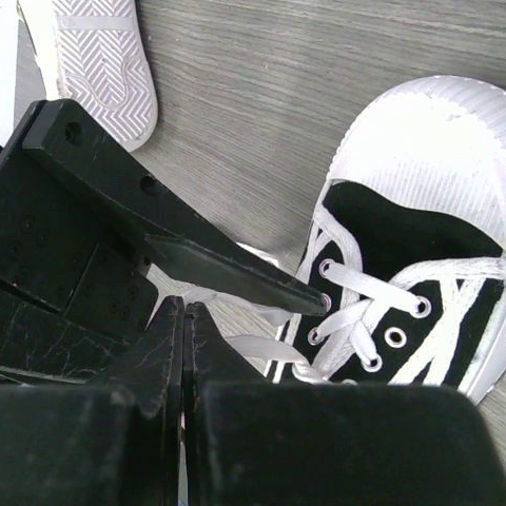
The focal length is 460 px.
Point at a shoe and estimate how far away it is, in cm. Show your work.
Location: (84, 31)
Endpoints: (44, 82), (146, 59)
Size in pixels = sqrt((146 - 44)^2 + (82 - 59)^2) = 105 px
Actual size: about 7.8 cm
Depth = focal length * actual size / size in pixels = 460 * 7.8 / 105 = 34.2 cm
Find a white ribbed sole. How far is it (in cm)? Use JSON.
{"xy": [503, 194], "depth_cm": 15.6}
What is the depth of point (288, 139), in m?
0.268
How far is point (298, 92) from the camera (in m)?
0.258
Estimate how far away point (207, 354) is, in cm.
9.4
